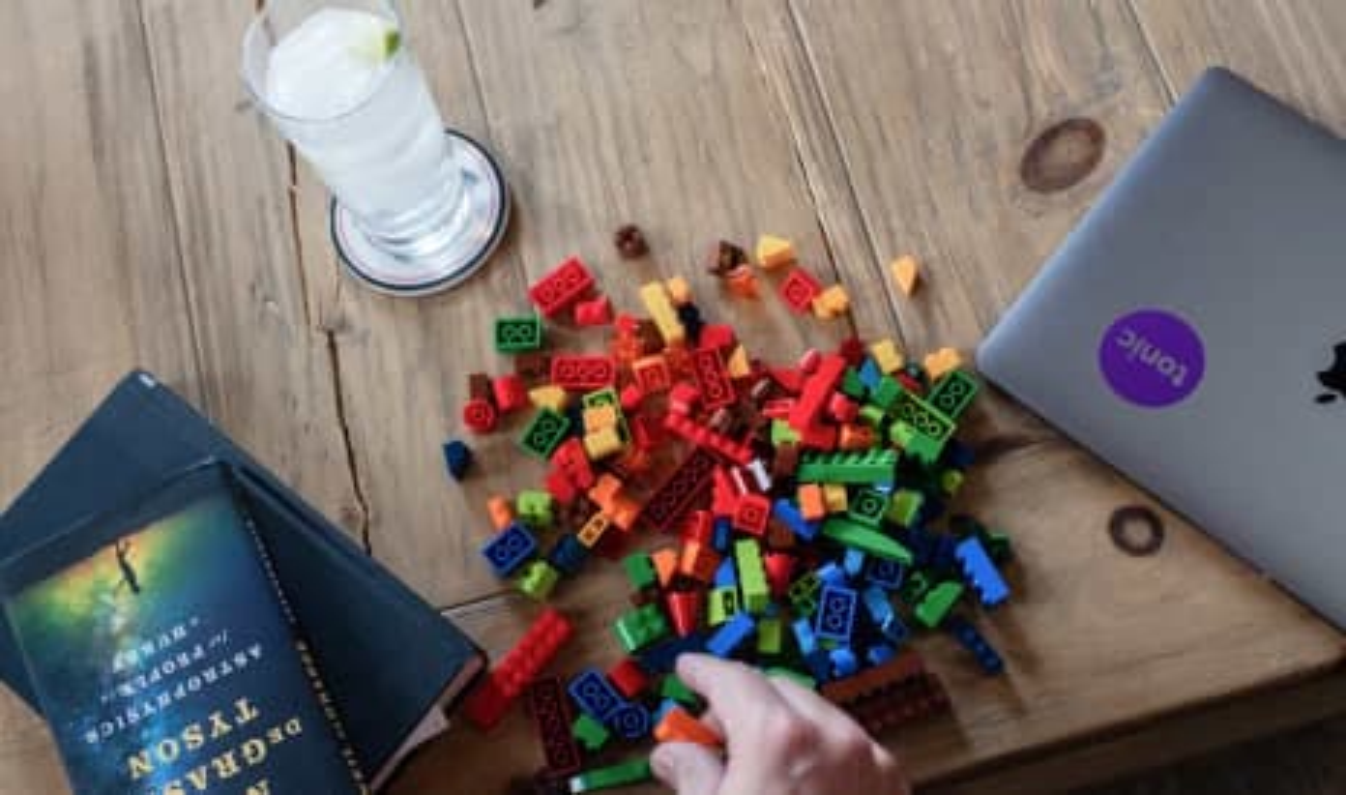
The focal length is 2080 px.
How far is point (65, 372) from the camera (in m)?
1.077
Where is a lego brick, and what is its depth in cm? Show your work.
Location: (555, 726)
Edges: (543, 677), (567, 773)
Apparent size = sqrt((567 - 543)^2 + (773 - 677)^2) = 99 px
True size ≈ 4.7 cm
Distance = focal length * true size / apparent size = 2080 * 4.7 / 99 = 98.7 cm
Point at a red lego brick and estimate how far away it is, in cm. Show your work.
Location: (517, 668)
Edges: (471, 721), (564, 616)
Apparent size = sqrt((564 - 471)^2 + (721 - 616)^2) = 140 px
True size ≈ 6.7 cm
Distance = focal length * true size / apparent size = 2080 * 6.7 / 140 = 99.5 cm
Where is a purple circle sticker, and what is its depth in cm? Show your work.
Location: (1153, 358)
Edges: (1100, 343), (1205, 369)
Apparent size = sqrt((1205 - 1100)^2 + (369 - 343)^2) = 108 px
True size ≈ 5.1 cm
Distance = focal length * true size / apparent size = 2080 * 5.1 / 108 = 98.2 cm
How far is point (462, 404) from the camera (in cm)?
104.7
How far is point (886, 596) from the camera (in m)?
0.988
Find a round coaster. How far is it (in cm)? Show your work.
Location: (445, 262)
Edges: (355, 277), (509, 190)
Apparent size = sqrt((509 - 355)^2 + (277 - 190)^2) = 177 px
True size ≈ 9.1 cm
Distance = focal length * true size / apparent size = 2080 * 9.1 / 177 = 106.9 cm
